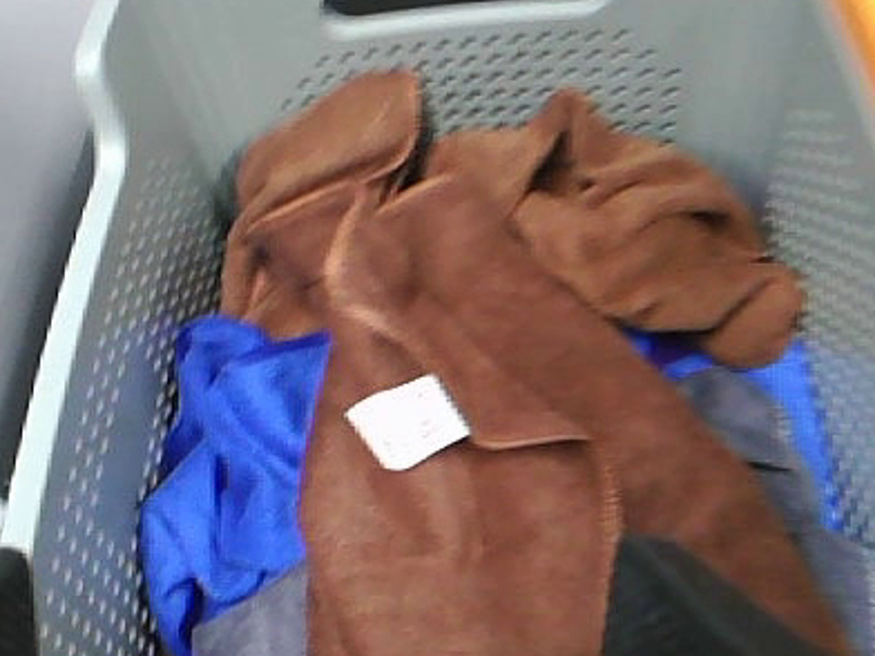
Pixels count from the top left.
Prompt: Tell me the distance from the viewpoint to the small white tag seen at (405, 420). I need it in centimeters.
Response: The depth is 37.0 cm.

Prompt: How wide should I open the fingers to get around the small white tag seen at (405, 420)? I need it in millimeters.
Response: My estimate is 33 mm.

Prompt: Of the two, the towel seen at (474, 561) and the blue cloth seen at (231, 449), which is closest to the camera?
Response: The towel is nearer the lens.

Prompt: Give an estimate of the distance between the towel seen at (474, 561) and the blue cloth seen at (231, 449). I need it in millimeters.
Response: Close to 110 mm.

